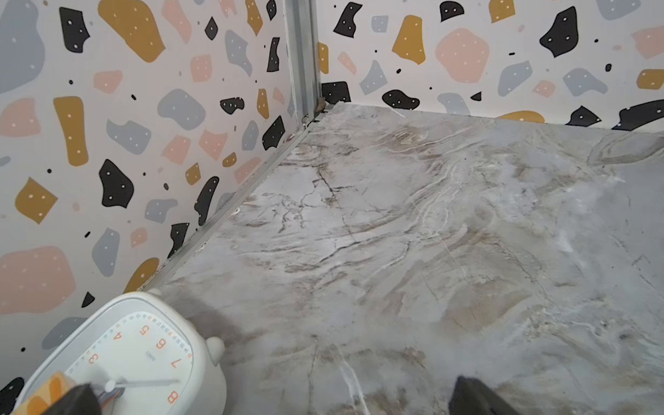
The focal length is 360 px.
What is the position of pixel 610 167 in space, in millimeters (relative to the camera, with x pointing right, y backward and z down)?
(242, -363, -34)

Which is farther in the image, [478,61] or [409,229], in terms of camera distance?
[478,61]

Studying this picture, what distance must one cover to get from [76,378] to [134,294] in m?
0.050

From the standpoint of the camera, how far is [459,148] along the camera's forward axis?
1.322ft

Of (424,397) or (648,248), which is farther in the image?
(648,248)

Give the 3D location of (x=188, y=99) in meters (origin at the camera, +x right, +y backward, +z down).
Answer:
(-0.149, -0.349, -0.103)

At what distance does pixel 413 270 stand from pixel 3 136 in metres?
0.296

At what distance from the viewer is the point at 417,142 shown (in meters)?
0.420

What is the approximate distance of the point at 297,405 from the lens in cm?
20.3

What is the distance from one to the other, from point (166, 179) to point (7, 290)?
156 millimetres

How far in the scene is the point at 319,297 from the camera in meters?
0.260

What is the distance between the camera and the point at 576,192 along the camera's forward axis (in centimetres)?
33.7

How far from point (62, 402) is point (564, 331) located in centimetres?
25.6

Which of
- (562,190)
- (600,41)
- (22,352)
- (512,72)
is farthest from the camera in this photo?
(512,72)

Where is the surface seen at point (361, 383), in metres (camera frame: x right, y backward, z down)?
(0.015, -0.213, 0.094)

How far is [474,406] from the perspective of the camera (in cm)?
9.0

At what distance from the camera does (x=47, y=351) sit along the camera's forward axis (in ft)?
0.851

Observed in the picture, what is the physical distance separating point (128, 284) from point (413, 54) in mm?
415

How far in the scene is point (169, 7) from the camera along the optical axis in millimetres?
307

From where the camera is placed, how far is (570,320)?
24.3 centimetres

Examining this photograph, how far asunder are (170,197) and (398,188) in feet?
0.750

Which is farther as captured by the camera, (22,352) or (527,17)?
(527,17)

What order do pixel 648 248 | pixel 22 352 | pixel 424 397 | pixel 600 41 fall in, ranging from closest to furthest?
pixel 424 397 < pixel 22 352 < pixel 648 248 < pixel 600 41
